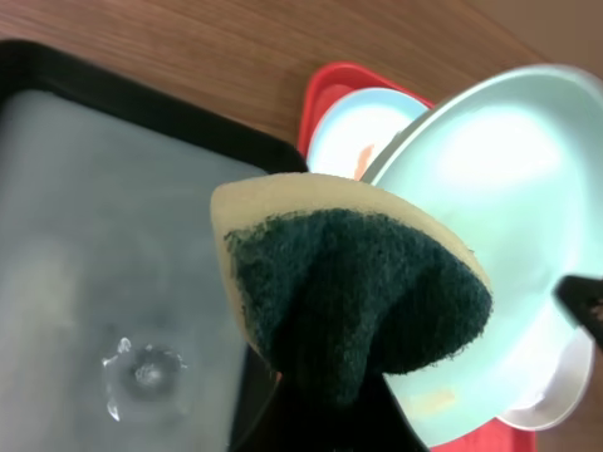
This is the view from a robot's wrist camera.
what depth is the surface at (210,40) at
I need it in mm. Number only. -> 307
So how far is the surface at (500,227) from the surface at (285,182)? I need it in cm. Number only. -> 17.3
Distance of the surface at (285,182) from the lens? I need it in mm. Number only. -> 89
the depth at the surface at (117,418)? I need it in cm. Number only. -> 24.2
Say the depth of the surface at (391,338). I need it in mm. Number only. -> 84
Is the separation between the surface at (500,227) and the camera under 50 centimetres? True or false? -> True
